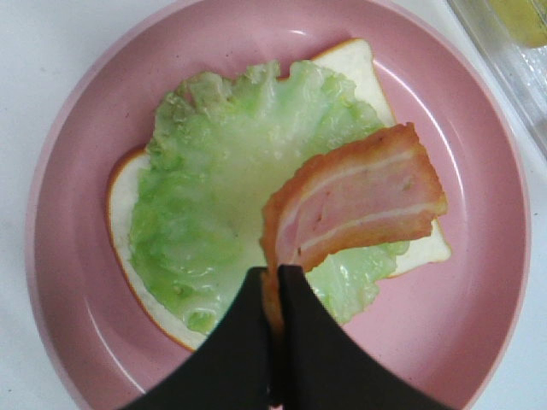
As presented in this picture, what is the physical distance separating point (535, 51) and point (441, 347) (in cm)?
14.8

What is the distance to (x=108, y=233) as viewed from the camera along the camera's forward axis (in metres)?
0.17

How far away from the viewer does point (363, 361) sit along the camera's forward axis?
73mm

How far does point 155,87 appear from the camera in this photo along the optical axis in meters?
0.17

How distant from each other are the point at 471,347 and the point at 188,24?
193 mm

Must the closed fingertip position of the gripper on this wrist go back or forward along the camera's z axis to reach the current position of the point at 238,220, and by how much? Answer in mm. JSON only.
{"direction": "forward", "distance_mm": 44}

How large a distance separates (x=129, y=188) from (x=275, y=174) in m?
0.06

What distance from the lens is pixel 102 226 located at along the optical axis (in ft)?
0.57

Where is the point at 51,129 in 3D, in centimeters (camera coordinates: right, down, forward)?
(-7.8, -2.0, 15.0)

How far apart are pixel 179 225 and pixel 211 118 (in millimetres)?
44

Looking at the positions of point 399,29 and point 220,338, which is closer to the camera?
point 220,338

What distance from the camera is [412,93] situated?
8.05 inches

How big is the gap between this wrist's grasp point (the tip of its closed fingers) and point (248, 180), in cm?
5.7

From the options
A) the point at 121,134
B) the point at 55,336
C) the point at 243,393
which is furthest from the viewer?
the point at 121,134

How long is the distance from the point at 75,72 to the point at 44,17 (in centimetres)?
2.5

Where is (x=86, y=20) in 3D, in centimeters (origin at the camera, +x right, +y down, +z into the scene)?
(-7.9, -7.1, 18.1)

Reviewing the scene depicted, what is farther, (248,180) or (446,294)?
(446,294)

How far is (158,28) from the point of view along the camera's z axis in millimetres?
160

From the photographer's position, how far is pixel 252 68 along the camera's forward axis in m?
0.17

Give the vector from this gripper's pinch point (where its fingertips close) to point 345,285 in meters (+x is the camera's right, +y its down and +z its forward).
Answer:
(0.031, 0.010, 0.058)

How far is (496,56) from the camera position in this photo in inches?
8.82

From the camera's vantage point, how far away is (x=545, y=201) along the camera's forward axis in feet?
0.78

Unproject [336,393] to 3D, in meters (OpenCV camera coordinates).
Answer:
(0.009, 0.030, 0.062)

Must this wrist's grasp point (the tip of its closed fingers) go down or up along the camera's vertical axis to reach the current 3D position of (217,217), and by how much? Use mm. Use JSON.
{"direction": "up", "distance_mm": 20}

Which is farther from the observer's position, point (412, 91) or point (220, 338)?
point (412, 91)

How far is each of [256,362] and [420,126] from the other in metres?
0.17

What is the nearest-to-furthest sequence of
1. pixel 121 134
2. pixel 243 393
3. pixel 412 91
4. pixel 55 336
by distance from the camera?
1. pixel 243 393
2. pixel 55 336
3. pixel 121 134
4. pixel 412 91
